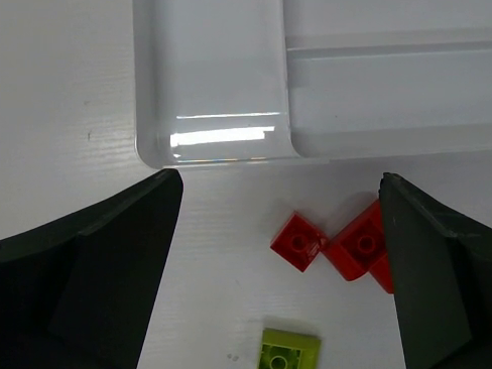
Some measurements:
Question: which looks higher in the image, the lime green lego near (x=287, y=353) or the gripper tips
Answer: the gripper tips

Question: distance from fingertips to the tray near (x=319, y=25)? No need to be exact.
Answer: about 0.20m

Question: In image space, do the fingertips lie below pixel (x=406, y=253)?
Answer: no

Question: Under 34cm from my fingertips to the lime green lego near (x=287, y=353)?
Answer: yes

